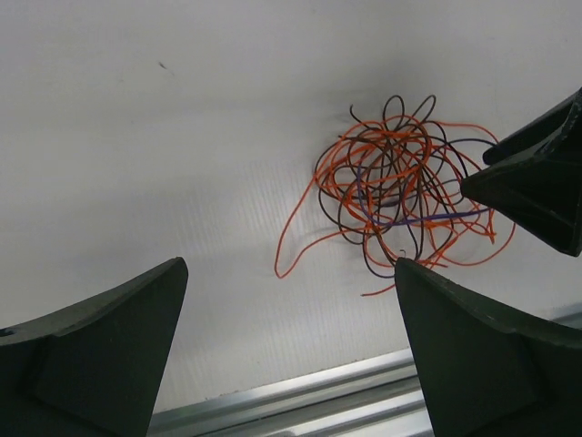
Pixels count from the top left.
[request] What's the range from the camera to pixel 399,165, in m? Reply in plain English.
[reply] Pixel 399,165 appears at a camera distance of 0.312 m.
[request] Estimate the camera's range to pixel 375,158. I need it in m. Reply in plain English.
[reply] The camera sees pixel 375,158 at a depth of 0.310 m.
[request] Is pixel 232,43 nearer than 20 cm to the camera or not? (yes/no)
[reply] No.
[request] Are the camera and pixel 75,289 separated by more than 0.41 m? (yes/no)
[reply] No.
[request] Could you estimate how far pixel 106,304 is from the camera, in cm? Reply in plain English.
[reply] The camera sees pixel 106,304 at a depth of 9.5 cm.
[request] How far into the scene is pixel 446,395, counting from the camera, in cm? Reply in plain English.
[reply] From where the picture was taken, pixel 446,395 is about 9.9 cm away.
